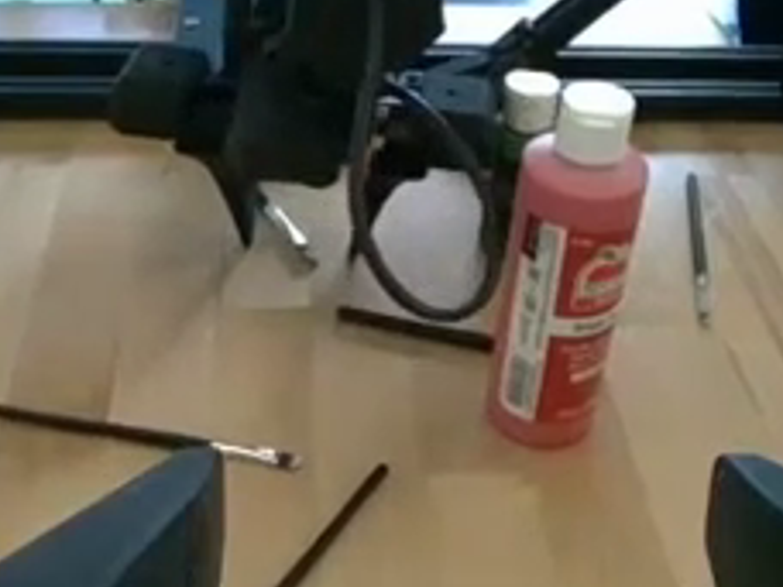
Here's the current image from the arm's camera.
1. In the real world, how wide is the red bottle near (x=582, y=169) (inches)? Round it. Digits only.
2
